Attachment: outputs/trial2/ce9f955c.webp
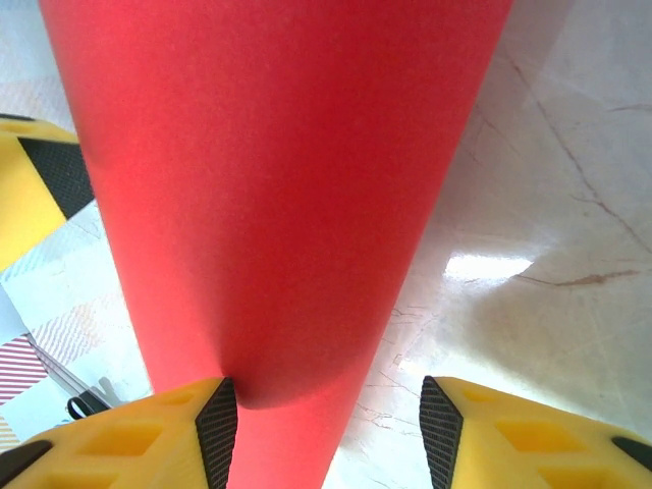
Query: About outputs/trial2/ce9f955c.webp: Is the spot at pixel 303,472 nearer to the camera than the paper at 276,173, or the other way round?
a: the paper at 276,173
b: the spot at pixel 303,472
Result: a
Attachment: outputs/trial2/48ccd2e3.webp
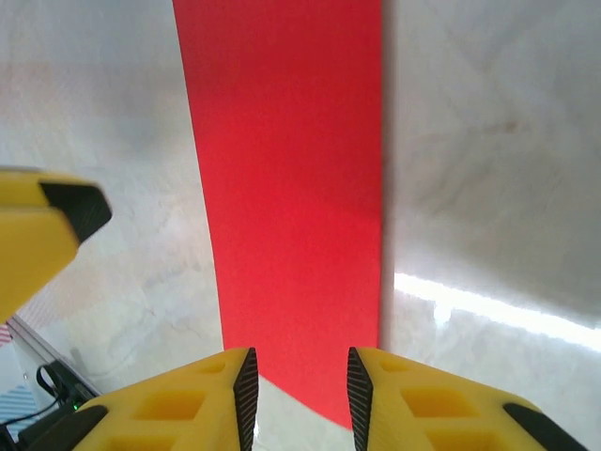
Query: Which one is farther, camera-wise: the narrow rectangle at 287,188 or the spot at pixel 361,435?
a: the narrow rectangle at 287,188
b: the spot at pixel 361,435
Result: a
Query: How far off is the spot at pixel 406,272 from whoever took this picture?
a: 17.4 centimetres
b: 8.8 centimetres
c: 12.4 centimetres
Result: c
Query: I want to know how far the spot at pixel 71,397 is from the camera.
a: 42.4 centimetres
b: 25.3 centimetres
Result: a
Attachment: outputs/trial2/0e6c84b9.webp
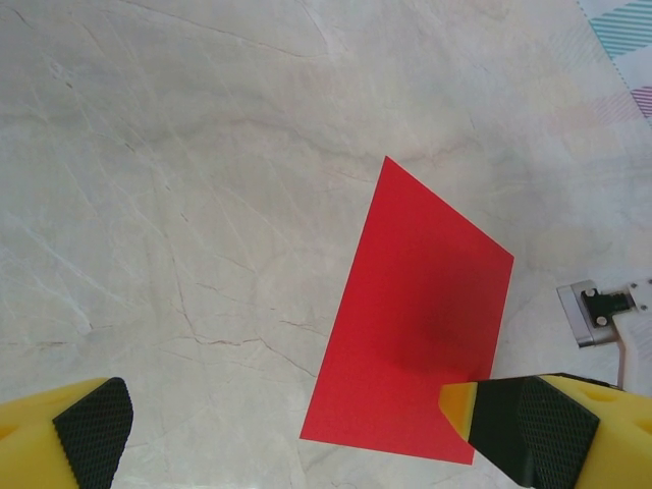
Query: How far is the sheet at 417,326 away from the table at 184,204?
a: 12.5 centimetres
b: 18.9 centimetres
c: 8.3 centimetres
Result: b
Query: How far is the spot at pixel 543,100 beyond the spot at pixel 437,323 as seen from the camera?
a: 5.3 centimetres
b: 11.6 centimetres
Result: b
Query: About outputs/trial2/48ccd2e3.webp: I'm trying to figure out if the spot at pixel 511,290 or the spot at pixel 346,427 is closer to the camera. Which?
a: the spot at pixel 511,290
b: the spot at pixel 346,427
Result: a
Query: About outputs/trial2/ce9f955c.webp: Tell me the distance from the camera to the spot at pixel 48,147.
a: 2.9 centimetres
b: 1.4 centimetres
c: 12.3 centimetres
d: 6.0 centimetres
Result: c
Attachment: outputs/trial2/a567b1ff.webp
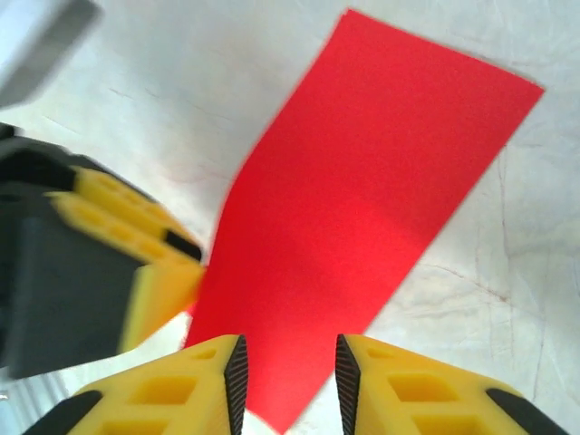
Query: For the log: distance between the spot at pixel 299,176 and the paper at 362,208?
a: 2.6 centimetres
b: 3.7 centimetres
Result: b
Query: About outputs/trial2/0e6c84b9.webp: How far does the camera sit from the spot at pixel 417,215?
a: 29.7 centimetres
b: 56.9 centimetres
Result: a
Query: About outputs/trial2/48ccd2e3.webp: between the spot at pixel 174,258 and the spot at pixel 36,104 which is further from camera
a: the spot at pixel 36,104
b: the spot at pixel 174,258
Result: a
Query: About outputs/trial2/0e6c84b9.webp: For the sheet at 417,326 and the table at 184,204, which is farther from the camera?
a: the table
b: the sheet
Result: b
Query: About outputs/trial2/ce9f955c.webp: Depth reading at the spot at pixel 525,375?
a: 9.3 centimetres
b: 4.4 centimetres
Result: a
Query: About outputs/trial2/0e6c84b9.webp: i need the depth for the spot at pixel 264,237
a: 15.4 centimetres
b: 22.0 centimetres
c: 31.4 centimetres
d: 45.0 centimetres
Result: b
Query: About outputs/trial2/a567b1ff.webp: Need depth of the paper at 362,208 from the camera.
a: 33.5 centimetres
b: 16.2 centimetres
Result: b
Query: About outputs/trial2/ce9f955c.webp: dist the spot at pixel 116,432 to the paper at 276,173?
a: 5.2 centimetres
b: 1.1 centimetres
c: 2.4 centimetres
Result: a
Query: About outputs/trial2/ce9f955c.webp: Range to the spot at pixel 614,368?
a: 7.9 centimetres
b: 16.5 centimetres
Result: a
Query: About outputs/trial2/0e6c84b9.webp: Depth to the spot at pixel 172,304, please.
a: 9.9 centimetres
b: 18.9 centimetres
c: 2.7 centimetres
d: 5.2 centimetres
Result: b
